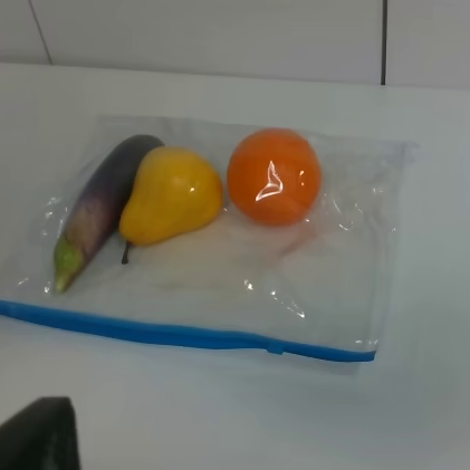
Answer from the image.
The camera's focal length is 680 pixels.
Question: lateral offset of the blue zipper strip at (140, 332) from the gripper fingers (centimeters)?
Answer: left: 10.2cm

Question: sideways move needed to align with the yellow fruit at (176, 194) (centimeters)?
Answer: left: 8.0cm

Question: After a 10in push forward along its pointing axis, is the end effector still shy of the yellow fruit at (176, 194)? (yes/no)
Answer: yes

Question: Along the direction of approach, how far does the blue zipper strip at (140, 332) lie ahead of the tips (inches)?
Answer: 13.3in

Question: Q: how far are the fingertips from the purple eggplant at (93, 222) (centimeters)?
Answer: 43.8cm

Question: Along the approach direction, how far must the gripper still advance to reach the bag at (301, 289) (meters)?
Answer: 0.365m

